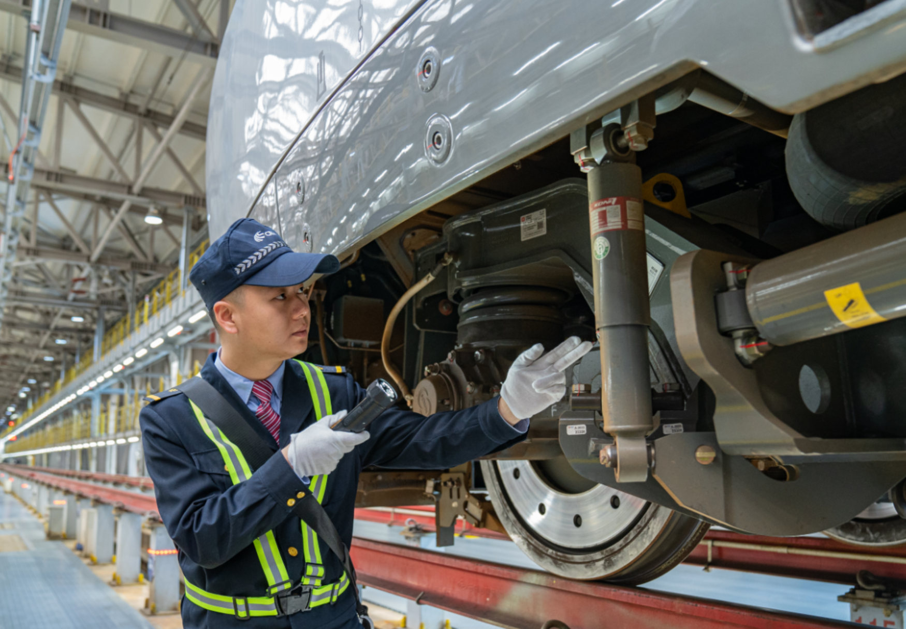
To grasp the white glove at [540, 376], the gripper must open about 0.11m.
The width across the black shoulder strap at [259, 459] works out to 0.05m.
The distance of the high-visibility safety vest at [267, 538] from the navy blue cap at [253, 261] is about 0.51m.
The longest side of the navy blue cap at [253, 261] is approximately 0.27m.
